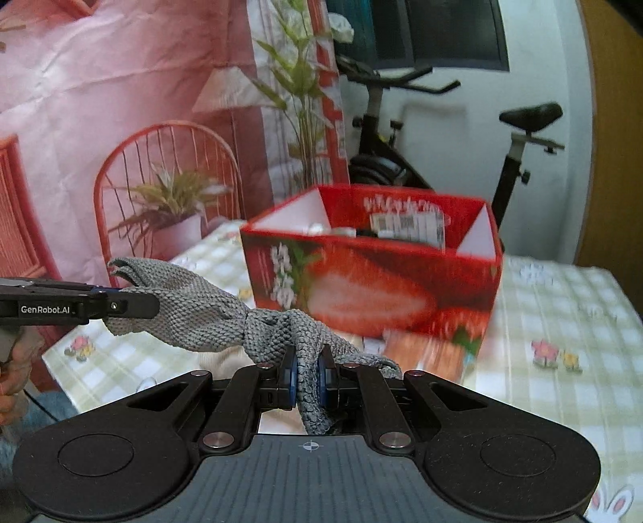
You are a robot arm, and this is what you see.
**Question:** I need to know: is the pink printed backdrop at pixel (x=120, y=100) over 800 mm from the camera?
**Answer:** No

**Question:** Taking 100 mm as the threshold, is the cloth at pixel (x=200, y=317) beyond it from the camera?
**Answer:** Yes

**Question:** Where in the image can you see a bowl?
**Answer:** Not in frame

